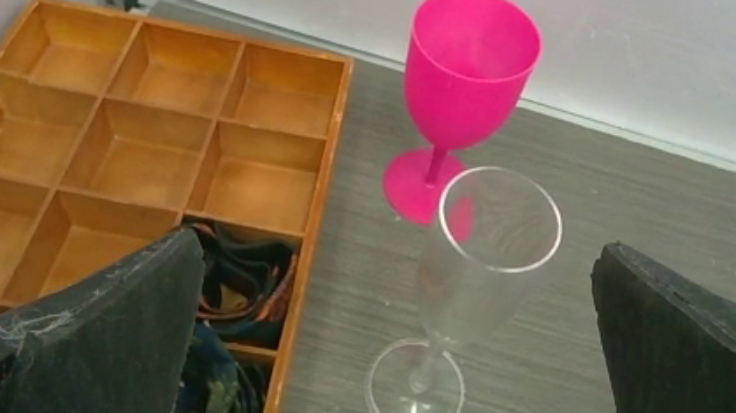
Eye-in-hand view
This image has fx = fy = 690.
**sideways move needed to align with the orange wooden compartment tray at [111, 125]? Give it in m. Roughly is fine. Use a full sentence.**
The left/right gap between the gripper fingers and the orange wooden compartment tray at [111, 125] measures 0.22 metres to the left.

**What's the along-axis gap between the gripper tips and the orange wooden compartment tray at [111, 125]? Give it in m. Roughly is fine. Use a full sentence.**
Along the tool axis, the orange wooden compartment tray at [111, 125] sits beyond the tool tip by 0.28 metres.

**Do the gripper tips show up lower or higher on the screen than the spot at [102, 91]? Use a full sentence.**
In the image, the gripper tips appear lower than the spot at [102, 91].

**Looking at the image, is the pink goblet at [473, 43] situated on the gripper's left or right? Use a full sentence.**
From the hand's current position, the pink goblet at [473, 43] is to the right.

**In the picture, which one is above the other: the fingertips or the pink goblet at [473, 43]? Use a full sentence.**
The pink goblet at [473, 43] appears above the fingertips in the picture.

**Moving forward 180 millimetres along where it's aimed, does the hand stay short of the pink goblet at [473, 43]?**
yep

